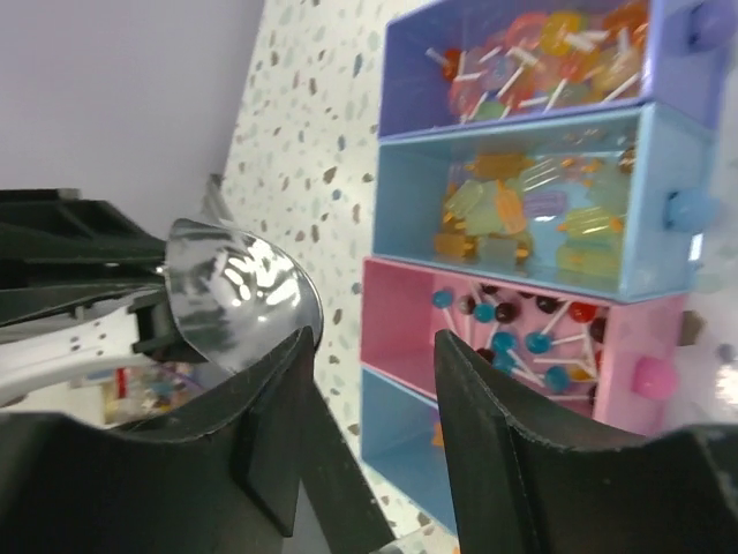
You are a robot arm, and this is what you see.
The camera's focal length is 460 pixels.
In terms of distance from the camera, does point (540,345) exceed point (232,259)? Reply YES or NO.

YES.

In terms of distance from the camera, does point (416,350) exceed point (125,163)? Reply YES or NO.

NO.

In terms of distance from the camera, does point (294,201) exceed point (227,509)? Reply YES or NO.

YES.

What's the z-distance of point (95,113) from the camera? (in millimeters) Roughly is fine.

606mm.

